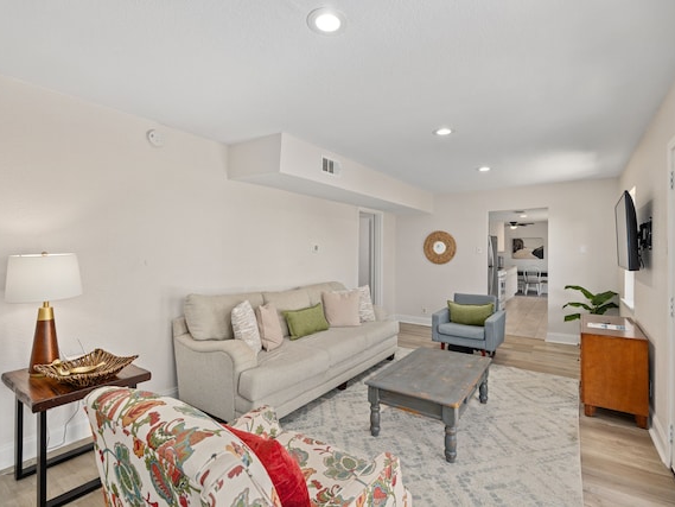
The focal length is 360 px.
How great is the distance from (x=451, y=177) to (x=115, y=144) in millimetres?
3908

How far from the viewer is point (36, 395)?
1.84m

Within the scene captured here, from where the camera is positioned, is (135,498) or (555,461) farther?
(555,461)

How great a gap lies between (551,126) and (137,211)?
343cm

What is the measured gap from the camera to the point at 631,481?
207 centimetres

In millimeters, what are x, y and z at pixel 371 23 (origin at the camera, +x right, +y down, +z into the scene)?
(159, -1059, 1640)

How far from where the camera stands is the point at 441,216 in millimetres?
6277

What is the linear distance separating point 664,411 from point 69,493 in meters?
3.63

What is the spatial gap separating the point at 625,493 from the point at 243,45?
3196 mm

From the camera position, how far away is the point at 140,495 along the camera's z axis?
3.26 feet

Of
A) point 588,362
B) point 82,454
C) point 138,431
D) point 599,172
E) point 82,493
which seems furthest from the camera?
point 599,172

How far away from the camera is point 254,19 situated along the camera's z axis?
1.64 m

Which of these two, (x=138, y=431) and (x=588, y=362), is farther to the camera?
(x=588, y=362)

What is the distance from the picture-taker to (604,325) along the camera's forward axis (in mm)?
3153

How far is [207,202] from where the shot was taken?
3381 millimetres

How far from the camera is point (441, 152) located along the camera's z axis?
373 cm

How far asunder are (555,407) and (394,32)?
124 inches

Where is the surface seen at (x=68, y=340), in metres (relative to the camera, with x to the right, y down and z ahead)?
(-1.85, 0.59, 2.49)

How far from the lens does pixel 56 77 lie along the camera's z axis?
2238 mm

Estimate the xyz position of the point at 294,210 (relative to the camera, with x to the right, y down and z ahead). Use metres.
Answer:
(-0.52, -0.52, 4.36)

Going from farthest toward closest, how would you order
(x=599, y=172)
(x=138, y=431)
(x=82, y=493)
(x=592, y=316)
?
(x=599, y=172) > (x=592, y=316) > (x=82, y=493) > (x=138, y=431)

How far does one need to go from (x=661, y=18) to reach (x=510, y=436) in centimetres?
259
